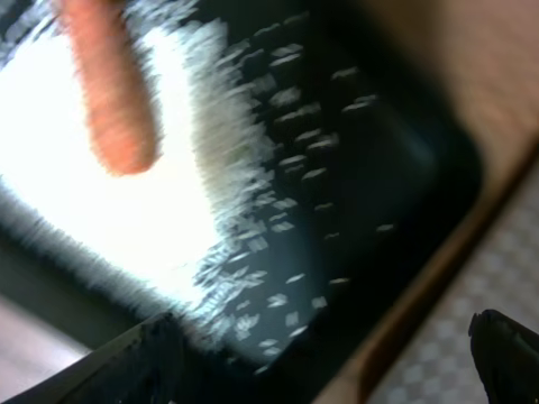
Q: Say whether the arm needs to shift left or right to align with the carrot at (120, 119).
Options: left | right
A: left
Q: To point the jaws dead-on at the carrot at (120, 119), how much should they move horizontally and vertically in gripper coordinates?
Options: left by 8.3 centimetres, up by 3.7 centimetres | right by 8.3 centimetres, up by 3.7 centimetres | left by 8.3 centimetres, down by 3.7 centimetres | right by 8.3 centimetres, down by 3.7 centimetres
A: left by 8.3 centimetres, up by 3.7 centimetres
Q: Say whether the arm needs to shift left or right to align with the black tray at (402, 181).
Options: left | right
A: right
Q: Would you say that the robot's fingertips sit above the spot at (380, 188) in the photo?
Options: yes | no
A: no
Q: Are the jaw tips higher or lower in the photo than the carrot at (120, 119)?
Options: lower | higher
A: lower
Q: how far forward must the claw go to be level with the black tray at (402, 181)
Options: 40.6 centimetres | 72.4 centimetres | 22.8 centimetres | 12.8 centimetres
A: 12.8 centimetres
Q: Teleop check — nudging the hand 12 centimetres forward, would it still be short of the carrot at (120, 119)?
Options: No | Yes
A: No
